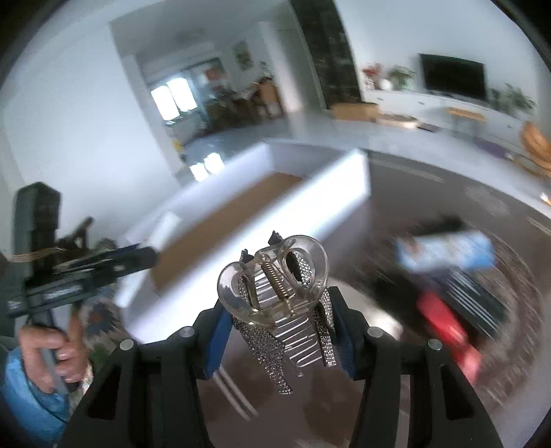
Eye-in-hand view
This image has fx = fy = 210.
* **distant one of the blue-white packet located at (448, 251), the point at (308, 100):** the point at (308, 100)
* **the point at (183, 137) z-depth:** 380 centimeters
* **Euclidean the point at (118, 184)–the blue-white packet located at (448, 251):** 216 centimeters
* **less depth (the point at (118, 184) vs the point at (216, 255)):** the point at (216, 255)
